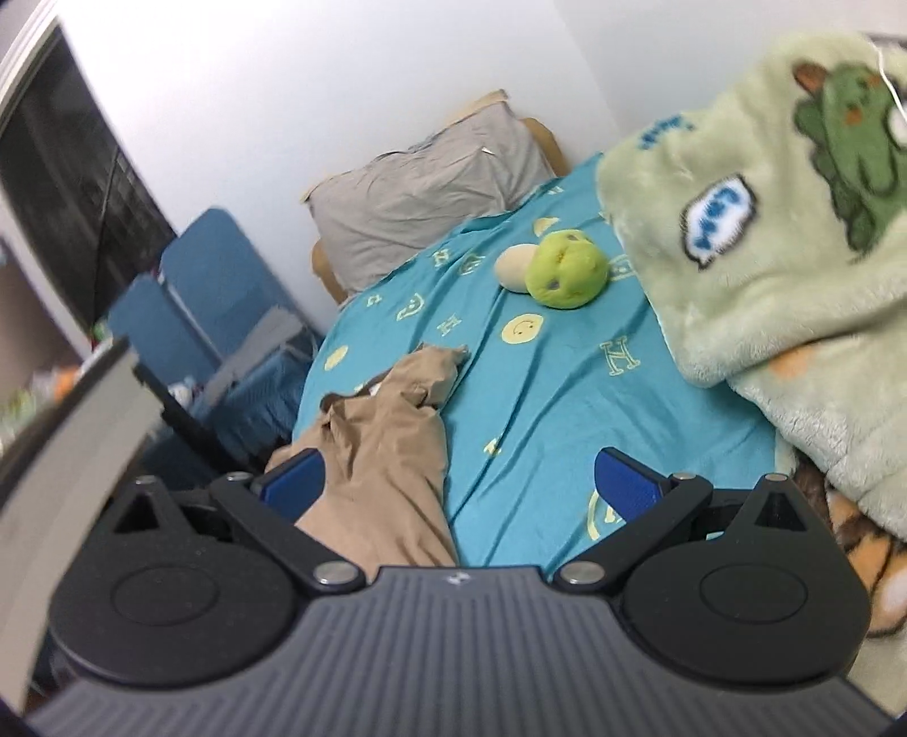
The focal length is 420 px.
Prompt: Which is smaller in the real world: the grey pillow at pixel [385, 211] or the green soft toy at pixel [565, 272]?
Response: The green soft toy.

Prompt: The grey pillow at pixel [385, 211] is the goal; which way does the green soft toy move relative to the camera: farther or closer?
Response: Farther.

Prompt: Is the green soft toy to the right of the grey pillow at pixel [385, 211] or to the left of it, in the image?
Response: Right.

